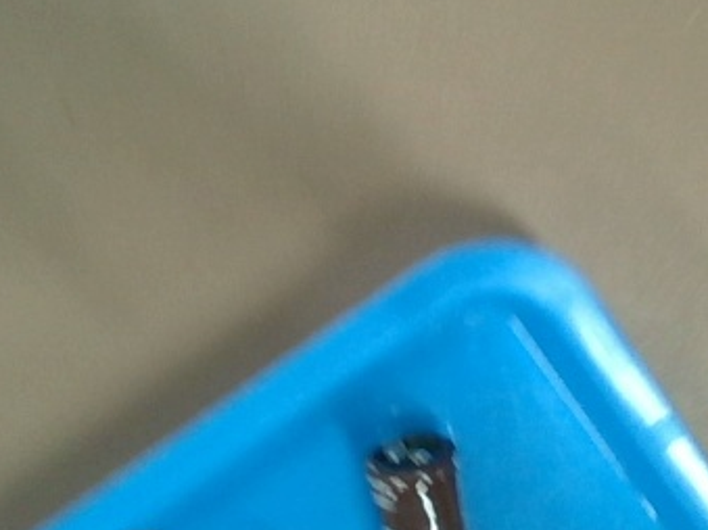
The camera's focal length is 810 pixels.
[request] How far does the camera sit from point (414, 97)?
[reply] ~251 mm.
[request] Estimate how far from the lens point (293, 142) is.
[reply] ~256 mm.
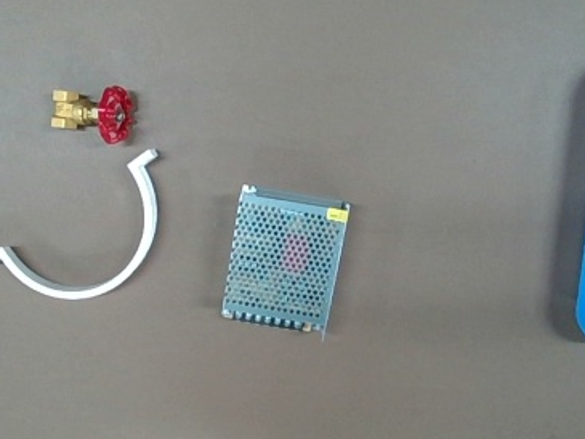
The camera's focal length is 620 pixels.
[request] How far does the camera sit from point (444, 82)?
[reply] ~595 mm.
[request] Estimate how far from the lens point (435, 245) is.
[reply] ~611 mm.
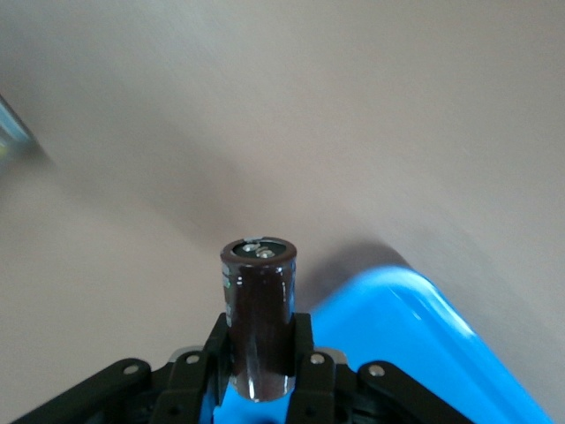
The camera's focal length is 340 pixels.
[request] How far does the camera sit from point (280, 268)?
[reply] ~122 mm.
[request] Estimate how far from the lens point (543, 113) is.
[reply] ~226 mm.
